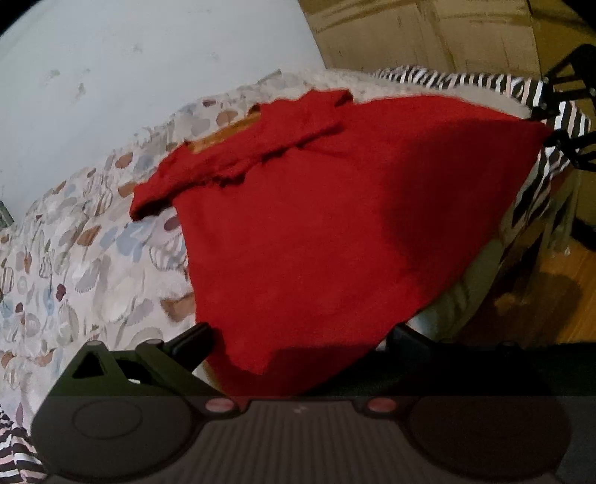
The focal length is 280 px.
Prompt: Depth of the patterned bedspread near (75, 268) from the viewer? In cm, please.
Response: The patterned bedspread near (75, 268) sits about 38.7 cm away.

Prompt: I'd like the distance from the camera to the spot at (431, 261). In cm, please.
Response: Approximately 16.1 cm.

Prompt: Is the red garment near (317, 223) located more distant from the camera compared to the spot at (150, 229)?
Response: nope

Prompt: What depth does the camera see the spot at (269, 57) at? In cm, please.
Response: It's roughly 131.2 cm from the lens.

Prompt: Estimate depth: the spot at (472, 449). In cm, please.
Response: I'd estimate 3.6 cm.

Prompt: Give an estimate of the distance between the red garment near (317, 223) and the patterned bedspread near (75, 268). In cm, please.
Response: It's about 47.2 cm.

